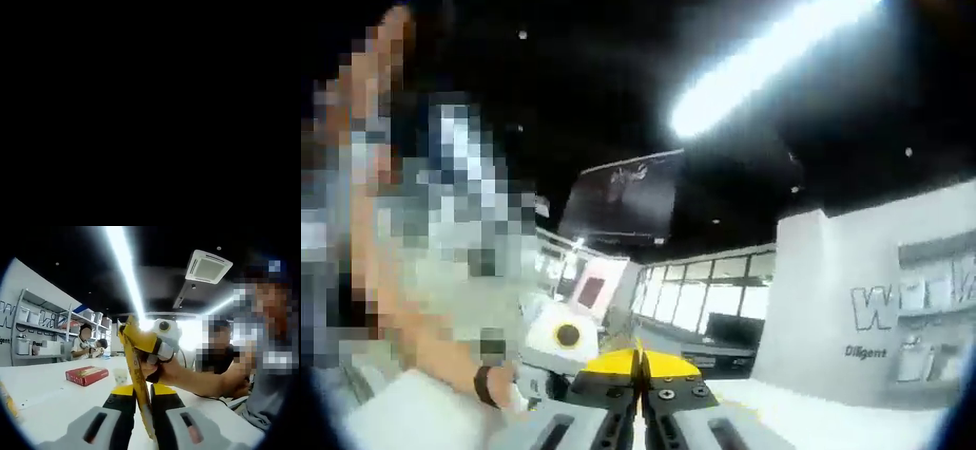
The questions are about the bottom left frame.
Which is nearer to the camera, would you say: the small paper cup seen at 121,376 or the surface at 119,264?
small paper cup seen at 121,376
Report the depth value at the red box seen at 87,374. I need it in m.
0.392
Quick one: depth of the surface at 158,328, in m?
0.224
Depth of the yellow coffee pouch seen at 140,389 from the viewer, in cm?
9.0
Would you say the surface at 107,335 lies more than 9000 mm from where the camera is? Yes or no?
No.
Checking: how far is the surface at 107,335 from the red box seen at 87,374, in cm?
442.5
